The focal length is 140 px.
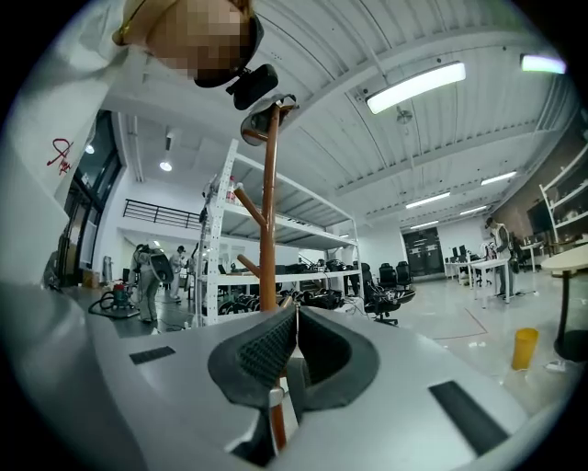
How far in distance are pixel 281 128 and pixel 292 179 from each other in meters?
1.238

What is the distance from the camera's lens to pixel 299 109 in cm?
129.4

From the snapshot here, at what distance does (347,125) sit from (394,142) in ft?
2.887

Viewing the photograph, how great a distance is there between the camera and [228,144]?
163.0cm

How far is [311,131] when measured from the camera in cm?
165.2

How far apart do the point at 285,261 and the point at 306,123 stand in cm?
355.5

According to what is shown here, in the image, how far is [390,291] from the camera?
1892 millimetres

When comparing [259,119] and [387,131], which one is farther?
[387,131]

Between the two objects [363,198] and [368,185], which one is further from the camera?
[363,198]

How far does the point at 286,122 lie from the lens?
1435 mm

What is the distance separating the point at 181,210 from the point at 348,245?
6097 mm

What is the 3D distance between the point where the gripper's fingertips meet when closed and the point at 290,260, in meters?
4.312

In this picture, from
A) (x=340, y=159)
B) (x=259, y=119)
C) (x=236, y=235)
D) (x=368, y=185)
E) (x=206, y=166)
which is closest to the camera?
(x=259, y=119)

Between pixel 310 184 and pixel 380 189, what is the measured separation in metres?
1.763

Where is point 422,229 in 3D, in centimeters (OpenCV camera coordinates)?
(461.9, -25.3, 411.8)

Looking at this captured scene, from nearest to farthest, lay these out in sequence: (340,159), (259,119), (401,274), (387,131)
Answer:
(259,119)
(387,131)
(340,159)
(401,274)

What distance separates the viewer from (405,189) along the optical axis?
9.626 ft

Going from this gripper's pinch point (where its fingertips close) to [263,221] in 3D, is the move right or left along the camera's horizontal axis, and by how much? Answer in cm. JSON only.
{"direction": "left", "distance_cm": 6.2}

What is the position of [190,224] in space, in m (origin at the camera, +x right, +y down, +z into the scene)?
(-4.346, -0.504, 4.864)

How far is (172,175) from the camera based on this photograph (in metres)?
3.370

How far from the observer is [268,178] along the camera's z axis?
31.3 centimetres

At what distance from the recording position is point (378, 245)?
4.977 m

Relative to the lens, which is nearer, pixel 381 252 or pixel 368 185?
pixel 368 185

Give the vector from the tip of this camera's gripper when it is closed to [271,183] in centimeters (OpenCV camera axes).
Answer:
(-5.3, -17.6, 20.3)

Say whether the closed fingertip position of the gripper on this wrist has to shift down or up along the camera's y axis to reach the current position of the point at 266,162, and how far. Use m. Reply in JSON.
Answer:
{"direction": "up", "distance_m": 0.243}

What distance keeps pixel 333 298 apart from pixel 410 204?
10.677 ft

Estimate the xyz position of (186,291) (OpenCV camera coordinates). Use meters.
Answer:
(-3.025, 1.494, 3.056)
